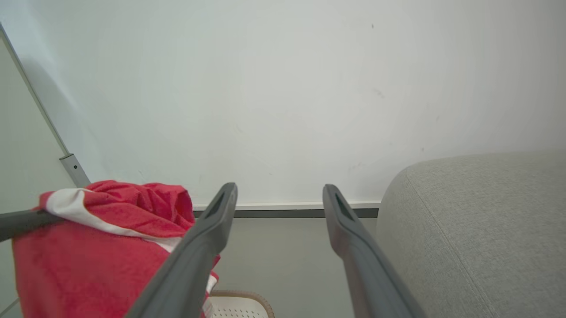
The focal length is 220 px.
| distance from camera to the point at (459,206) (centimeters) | 29.3 |
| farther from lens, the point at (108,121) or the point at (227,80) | point at (108,121) |
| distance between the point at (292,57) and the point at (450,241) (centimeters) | 54.5 |
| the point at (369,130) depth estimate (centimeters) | 63.9 |
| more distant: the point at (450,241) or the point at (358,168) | point at (358,168) |
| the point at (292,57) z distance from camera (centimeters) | 57.8 |
